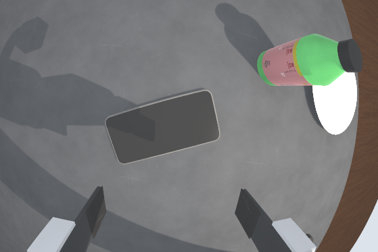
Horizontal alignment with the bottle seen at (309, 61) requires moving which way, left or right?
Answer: right
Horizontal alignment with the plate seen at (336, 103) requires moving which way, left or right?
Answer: right
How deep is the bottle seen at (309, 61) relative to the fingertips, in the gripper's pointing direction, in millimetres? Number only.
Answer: 17
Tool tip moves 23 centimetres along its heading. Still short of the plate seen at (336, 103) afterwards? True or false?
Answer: False
